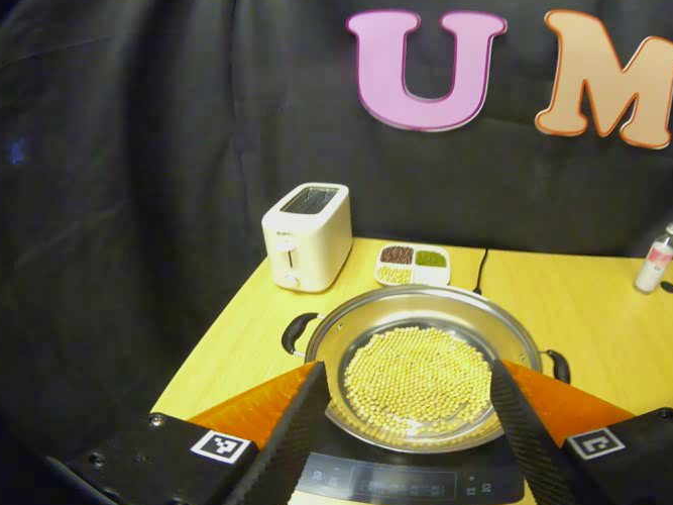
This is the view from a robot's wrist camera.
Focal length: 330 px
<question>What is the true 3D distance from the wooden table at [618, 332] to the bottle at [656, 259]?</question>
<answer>~20.5 centimeters</answer>
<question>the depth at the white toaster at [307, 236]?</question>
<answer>~48.9 centimeters</answer>
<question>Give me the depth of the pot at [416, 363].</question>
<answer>~35.2 centimeters</answer>
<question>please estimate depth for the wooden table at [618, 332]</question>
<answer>~39.9 centimeters</answer>
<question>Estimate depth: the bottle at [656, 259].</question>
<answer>~40.8 centimeters</answer>
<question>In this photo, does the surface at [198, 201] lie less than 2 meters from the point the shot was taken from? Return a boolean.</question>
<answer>true</answer>
